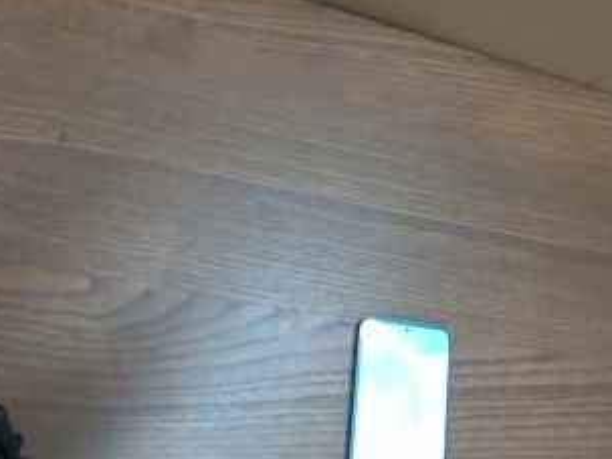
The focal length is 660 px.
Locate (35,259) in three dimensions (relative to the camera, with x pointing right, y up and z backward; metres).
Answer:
(-0.178, -0.020, -0.446)

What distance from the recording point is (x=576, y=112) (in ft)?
1.97

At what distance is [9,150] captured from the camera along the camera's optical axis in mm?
455

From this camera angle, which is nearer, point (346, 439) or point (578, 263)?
point (346, 439)

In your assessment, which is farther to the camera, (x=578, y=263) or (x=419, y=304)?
(x=578, y=263)

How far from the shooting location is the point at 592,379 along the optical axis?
545mm

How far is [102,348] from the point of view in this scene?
445 millimetres

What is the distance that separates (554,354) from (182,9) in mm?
411

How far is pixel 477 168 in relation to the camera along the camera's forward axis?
556 mm

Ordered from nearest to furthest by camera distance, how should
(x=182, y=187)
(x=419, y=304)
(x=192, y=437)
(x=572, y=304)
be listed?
1. (x=192, y=437)
2. (x=182, y=187)
3. (x=419, y=304)
4. (x=572, y=304)

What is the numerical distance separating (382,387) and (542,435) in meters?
0.15

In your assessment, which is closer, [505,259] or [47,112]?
[47,112]

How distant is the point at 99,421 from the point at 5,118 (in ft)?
0.70

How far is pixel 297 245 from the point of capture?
1.629 feet

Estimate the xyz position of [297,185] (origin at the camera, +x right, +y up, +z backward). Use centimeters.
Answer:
(-0.5, 3.4, -50.7)

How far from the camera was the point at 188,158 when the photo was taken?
488mm

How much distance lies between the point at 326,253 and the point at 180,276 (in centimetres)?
10.9

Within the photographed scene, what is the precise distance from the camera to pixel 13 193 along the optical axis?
1.476 ft

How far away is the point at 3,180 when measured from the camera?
0.45 meters

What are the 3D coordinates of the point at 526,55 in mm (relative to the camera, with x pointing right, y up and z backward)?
(198, 156, -575)

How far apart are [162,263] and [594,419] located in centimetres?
37.3

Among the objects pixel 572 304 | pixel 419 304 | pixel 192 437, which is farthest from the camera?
pixel 572 304

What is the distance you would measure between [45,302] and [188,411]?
0.12 meters
